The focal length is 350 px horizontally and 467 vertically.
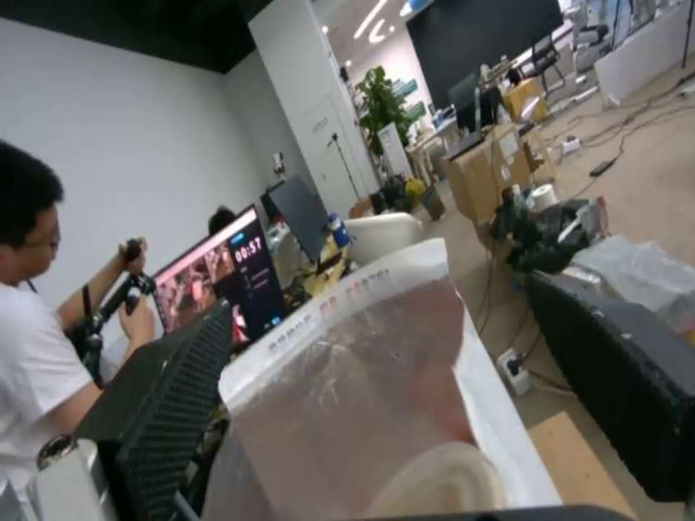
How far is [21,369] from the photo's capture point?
73.0cm

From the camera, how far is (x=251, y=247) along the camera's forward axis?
1333mm

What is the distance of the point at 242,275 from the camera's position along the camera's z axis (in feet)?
4.425

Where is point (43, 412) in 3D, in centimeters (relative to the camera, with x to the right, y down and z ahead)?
(-64.5, 23.7, 74.1)

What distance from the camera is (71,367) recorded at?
2.627ft

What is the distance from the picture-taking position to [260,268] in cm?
134.0

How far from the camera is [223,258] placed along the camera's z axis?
4.419ft

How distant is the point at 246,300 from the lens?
53.53 inches

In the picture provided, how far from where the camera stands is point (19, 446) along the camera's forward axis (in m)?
0.727

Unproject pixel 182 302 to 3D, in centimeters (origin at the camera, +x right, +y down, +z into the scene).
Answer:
(-64.9, 11.5, 138.3)

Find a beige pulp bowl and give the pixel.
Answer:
(442, 480)
